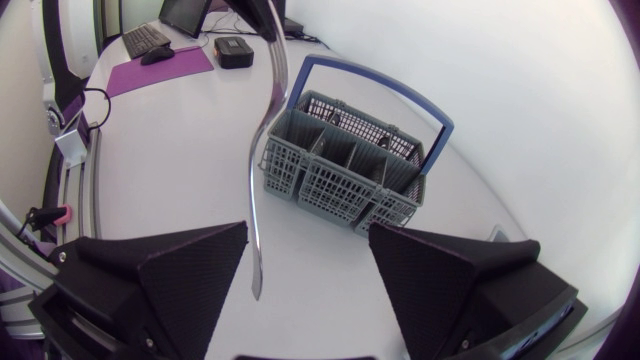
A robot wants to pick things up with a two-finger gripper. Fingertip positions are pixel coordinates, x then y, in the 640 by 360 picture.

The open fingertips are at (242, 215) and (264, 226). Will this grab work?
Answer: Yes

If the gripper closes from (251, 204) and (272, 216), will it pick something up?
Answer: No

